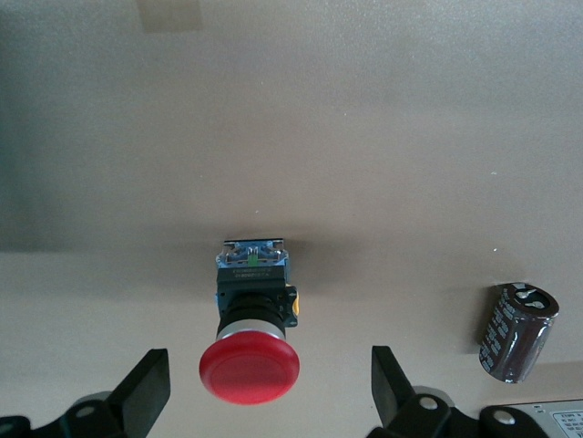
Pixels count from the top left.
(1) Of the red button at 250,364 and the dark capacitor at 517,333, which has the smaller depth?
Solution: the red button
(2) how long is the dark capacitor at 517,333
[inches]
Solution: 2.5 in
